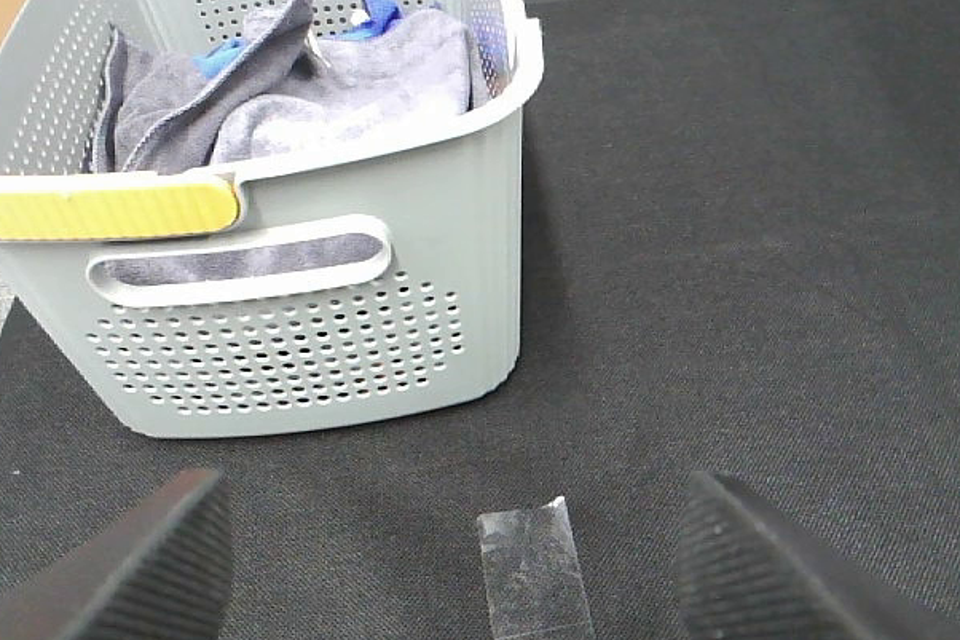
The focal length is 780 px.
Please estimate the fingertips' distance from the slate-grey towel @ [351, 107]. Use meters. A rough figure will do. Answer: about 0.39 m
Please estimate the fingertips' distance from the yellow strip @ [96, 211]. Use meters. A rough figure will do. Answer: about 0.22 m
